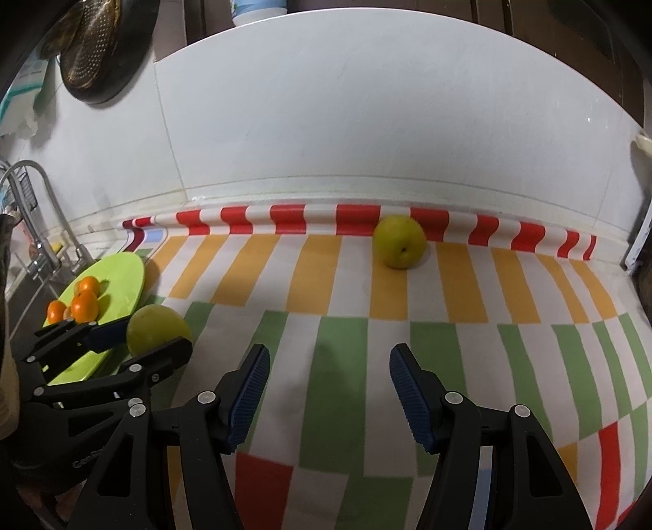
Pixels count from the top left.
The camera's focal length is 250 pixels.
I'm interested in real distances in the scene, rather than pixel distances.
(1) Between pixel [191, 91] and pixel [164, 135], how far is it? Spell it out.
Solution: seven centimetres
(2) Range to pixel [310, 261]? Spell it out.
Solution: twenty-five centimetres
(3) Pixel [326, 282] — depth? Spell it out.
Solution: twenty-two centimetres
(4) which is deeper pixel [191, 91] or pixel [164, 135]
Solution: pixel [164, 135]
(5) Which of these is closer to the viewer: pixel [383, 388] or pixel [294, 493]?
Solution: pixel [294, 493]
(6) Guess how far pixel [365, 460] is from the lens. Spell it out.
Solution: twelve centimetres
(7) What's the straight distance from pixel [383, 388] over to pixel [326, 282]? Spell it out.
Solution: eleven centimetres
